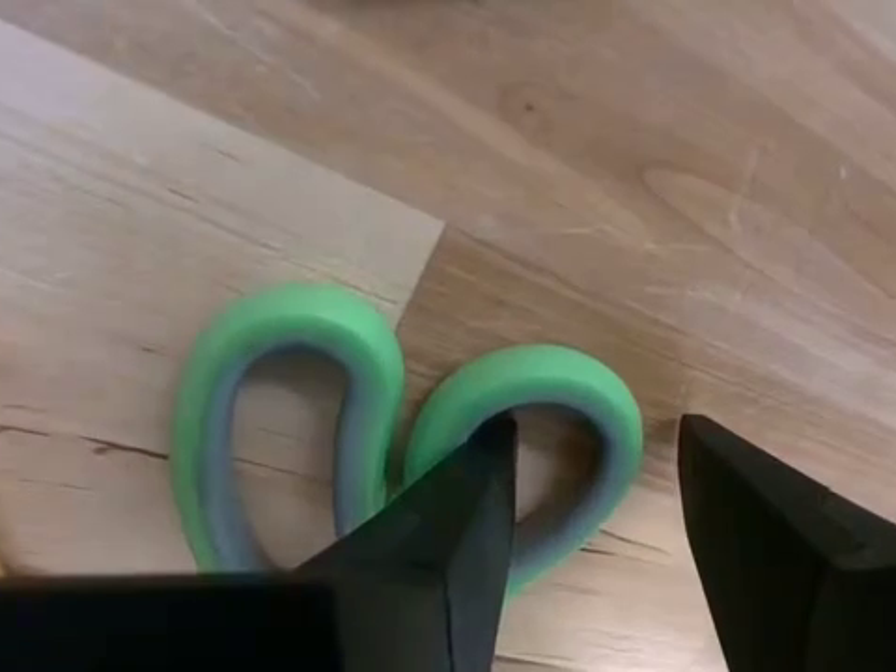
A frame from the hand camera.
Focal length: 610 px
How far off are the gripper fingertips from the green-handled scissors? I need it in cm. Tell me briefly.
=> Around 5.4 cm to the green-handled scissors.
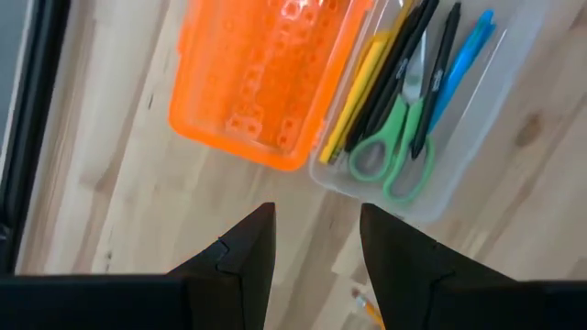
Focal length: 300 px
How far off are the gripper fingertips from the black pen seen at (x=431, y=96)? I need it in cm. Tell me briefly.
=> Around 20.6 cm to the black pen seen at (x=431, y=96).
